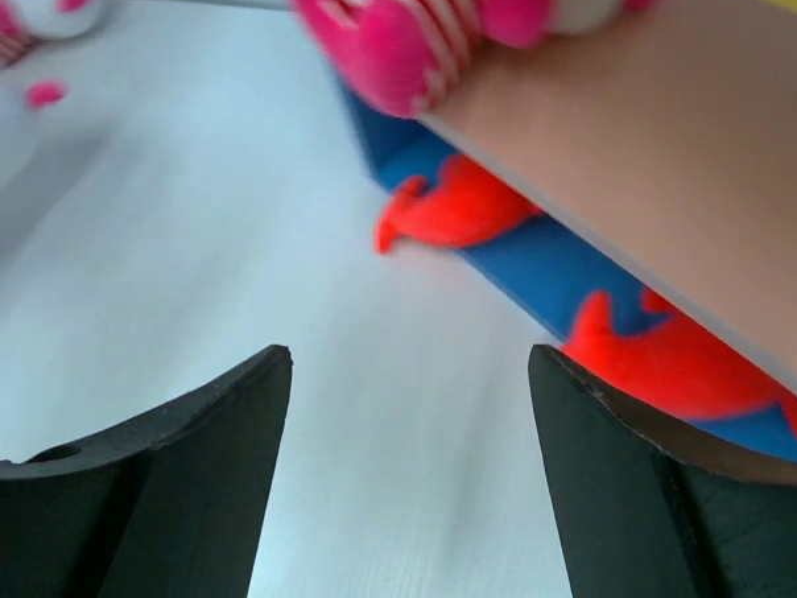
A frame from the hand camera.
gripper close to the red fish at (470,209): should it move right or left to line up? right
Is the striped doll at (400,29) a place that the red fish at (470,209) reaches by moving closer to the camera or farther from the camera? closer
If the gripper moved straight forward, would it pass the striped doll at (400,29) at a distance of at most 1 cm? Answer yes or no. No.
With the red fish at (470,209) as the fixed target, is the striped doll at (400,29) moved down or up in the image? down
